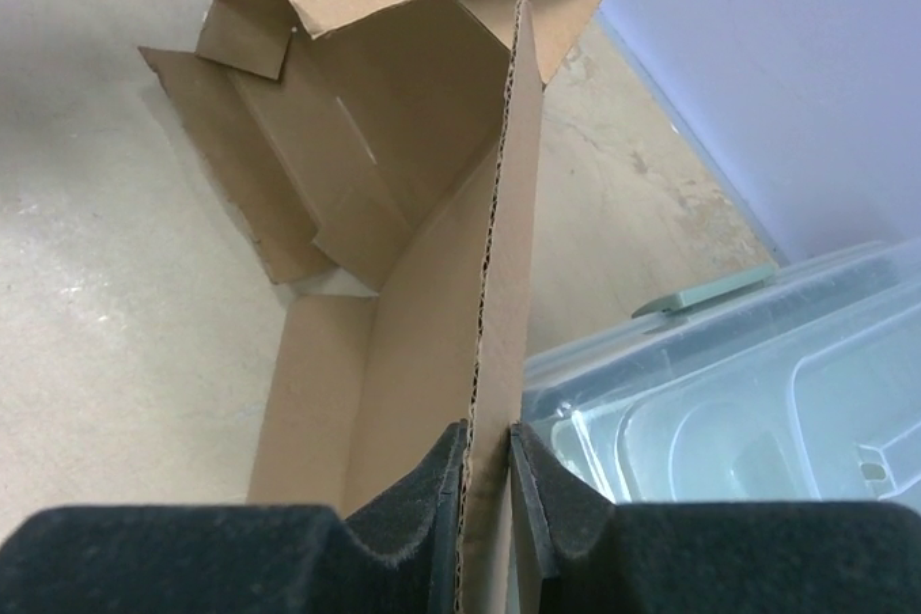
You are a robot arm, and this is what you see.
In this image, the box at x=357, y=97 sits on the gripper's left.
Moving straight along its axis, the tool tip reaches the level of the box at x=357, y=97 after 310mm.
